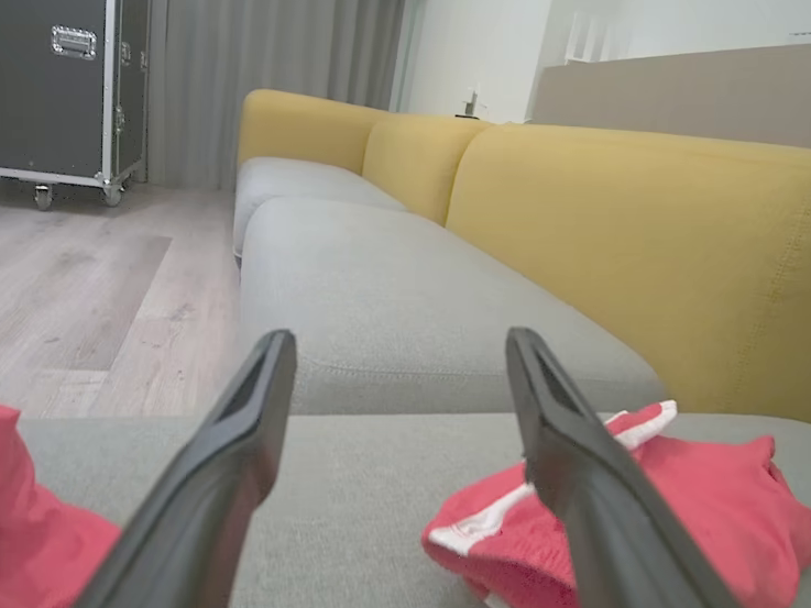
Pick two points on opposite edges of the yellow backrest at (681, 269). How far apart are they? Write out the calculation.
Physical size ≈ 40.5 cm
Opposite edges: (666, 384), (699, 139)
Size in pixels = √((699 − 666)² + (384 − 139)²) = 247 px
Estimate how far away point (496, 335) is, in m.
0.726
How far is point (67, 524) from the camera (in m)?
0.243
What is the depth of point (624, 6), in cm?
183.1
